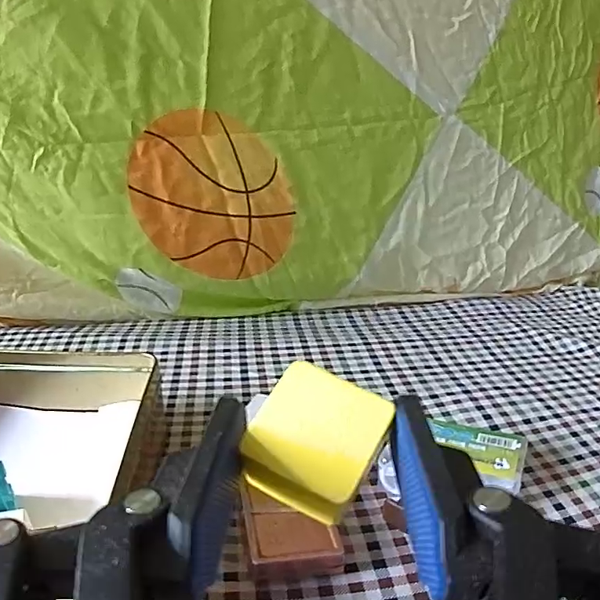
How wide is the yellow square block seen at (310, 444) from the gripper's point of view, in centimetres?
Probably around 2.8 centimetres.
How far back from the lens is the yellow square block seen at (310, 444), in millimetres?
I'd say 104 millimetres.
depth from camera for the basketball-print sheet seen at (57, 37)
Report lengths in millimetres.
I'd say 328 millimetres.
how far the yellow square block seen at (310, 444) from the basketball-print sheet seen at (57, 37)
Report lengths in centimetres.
~40.3 centimetres
